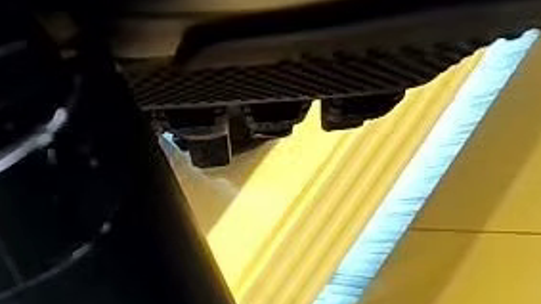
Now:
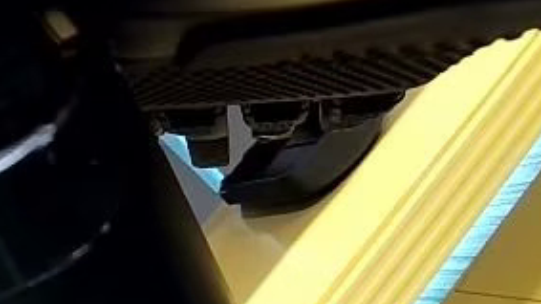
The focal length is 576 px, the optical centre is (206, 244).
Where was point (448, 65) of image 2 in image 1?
on the gripper
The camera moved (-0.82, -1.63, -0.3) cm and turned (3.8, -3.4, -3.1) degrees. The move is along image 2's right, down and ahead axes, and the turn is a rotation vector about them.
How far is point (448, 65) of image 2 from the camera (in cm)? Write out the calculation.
Same point in image 1: it moves with the camera, so can't triangulate
Estimated depth ~ 7.3 cm
